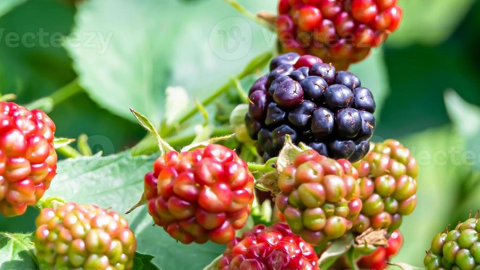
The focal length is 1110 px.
The red unripe blackberry at (338, 13) lies at roughly 0.20 metres from the camera.
The distance from the red unripe blackberry at (338, 13) to the unripe green blackberry at (478, 257) is 0.05 metres.
The distance between the lens and the unripe green blackberry at (478, 257) is 0.18 metres.
The real-world distance between point (335, 202) and the ripe black blackberry at (310, 108) is approximately 0.02 metres.
Relative to the camera, point (106, 72) sits at a depth of 0.27 metres.
The ripe black blackberry at (310, 108) lies at roughly 0.19 metres from the camera.
Point (335, 202) has a depth from the camera of 0.17 metres.
The estimated depth of point (192, 194) from the camera is 0.17 metres.
